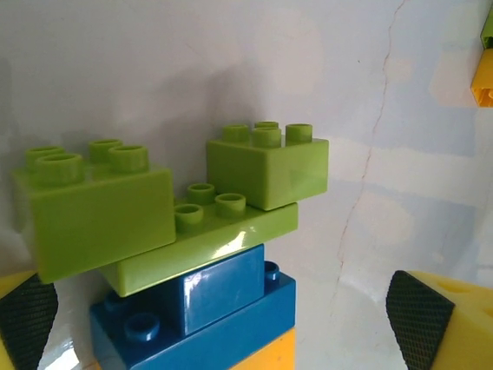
Find how much the glossy blue oblong brick located at [196, 298] is above or below the end effector axis, per the wrist camera. Tell me briefly.
Answer: 2 mm down in the tool frame.
By how much should the gripper move forward to bring its tips level with the green brick located at [278, 170]? Tell me briefly.
Answer: Around 24 mm forward.
Can you confirm the jaws are lined up with the green brick located at [278, 170] to within 40 mm? Reply YES or NO.
Answer: YES
